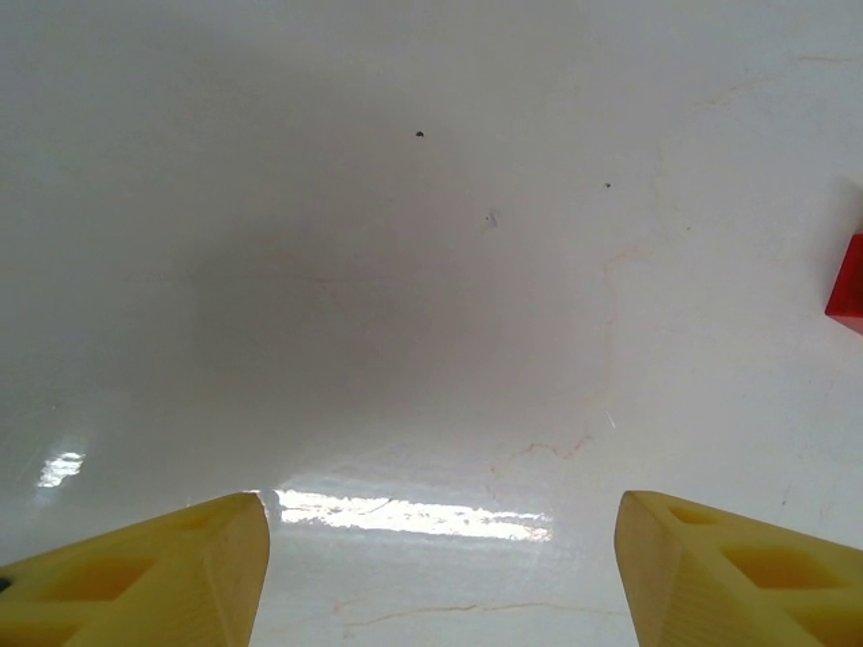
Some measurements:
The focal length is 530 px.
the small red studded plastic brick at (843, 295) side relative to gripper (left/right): right
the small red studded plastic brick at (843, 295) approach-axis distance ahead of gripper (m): 0.11
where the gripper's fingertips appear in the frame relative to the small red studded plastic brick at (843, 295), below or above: below
